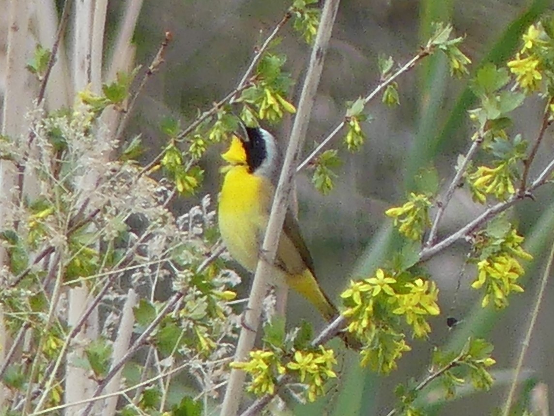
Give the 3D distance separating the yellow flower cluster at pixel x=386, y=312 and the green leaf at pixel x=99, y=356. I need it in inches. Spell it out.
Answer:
Six inches.
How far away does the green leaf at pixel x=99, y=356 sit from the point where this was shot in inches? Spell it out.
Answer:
Thirty-one inches.
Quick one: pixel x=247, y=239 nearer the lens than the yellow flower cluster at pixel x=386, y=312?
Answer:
No.
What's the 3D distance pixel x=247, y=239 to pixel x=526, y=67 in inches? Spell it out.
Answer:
Sixteen inches.
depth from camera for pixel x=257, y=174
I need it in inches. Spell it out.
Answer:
Forty-six inches.
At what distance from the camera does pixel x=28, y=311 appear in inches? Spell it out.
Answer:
Thirty-two inches.
